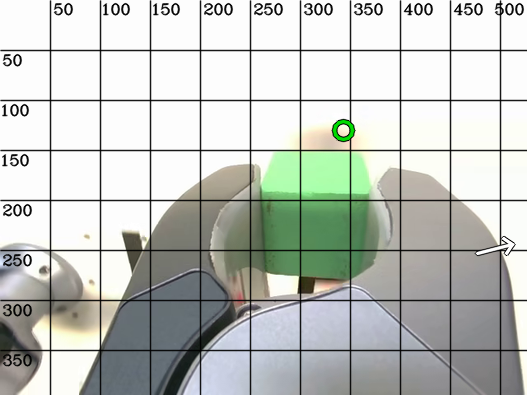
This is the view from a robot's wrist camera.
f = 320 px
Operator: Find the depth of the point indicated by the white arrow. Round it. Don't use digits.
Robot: thirty-two centimetres
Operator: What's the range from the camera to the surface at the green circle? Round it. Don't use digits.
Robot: twenty-seven centimetres
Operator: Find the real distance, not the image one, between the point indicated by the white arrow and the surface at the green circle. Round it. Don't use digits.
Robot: twenty-one centimetres
